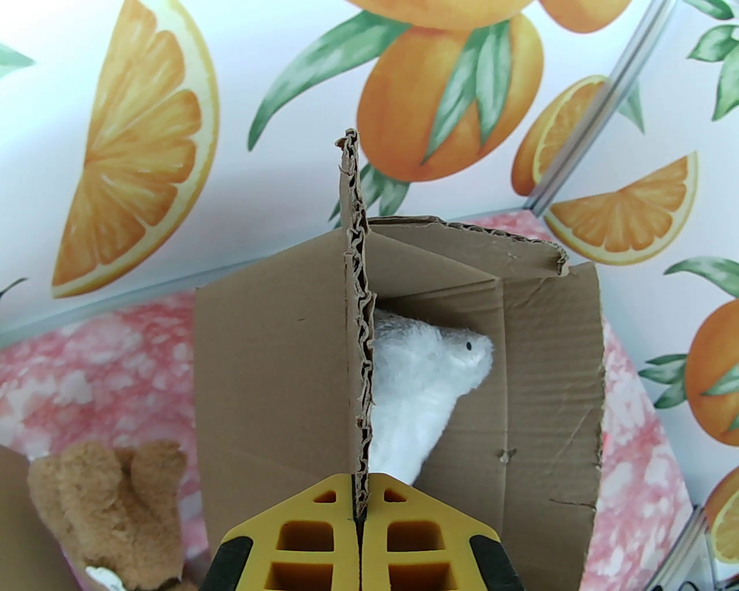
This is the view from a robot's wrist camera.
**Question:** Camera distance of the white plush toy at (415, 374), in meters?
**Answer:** approx. 0.177m

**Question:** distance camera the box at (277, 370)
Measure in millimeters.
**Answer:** approx. 148mm

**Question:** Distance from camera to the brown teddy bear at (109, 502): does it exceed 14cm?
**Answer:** yes

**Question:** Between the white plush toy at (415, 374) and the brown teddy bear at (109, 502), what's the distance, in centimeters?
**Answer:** approx. 22.4cm

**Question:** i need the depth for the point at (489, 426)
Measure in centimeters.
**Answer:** approx. 22.9cm

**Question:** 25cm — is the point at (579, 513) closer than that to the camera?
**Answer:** yes

